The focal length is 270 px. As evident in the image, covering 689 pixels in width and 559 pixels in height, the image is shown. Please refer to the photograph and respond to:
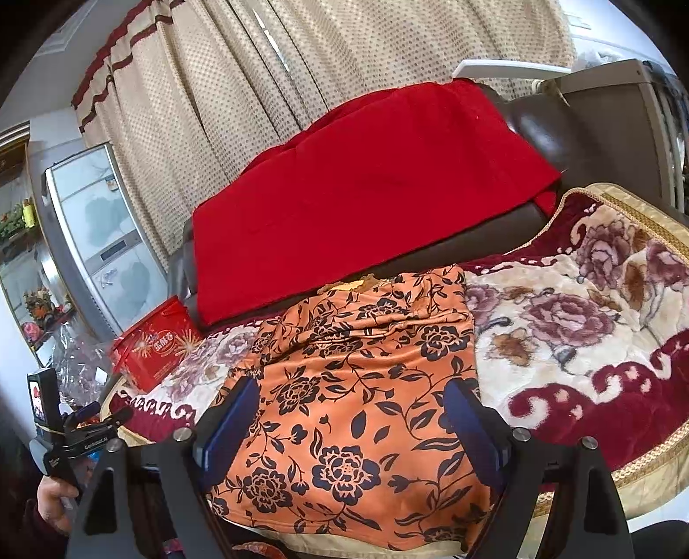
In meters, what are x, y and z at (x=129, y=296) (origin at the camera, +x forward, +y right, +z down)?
(1.087, -1.122, 0.059)

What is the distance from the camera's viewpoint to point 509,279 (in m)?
0.415

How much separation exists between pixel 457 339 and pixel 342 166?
0.579 m

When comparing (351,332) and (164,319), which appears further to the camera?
(164,319)

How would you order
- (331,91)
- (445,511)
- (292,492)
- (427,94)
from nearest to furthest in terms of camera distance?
(445,511), (292,492), (427,94), (331,91)

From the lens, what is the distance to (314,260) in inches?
28.40

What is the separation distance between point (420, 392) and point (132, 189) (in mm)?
1708

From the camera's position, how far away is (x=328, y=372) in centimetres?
34.4

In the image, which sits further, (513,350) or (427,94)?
(427,94)

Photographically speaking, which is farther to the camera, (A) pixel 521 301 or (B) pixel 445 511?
(A) pixel 521 301

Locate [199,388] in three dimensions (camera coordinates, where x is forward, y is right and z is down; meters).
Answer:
(0.481, -0.308, 0.224)

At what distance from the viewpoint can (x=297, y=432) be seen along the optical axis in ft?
0.914

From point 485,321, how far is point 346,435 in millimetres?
240

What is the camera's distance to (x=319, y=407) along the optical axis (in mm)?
300

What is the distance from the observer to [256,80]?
82.7 cm

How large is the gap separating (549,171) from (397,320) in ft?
1.768

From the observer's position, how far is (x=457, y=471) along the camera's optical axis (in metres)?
0.179

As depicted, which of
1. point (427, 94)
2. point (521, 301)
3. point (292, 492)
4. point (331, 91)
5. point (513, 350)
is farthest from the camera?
point (331, 91)

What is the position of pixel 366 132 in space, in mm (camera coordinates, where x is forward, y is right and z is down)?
(687, 59, -419)

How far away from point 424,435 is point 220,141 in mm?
1256

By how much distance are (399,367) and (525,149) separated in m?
0.603

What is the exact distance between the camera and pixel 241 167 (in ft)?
3.415

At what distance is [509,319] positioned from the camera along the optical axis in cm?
32.0
